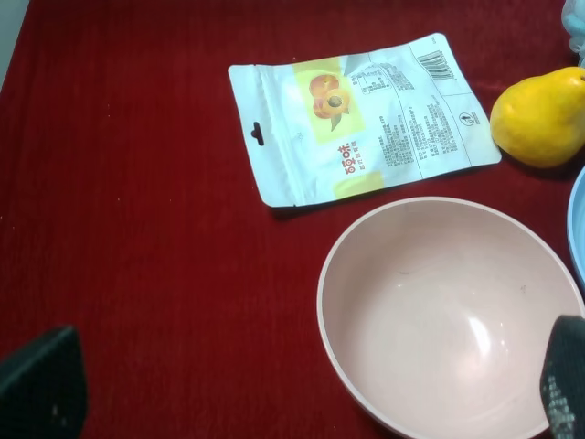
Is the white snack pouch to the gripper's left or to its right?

Right.

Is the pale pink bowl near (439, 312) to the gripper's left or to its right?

Right.

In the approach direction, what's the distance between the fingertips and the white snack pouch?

34.3 centimeters.

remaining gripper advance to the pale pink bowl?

21.8 centimeters.

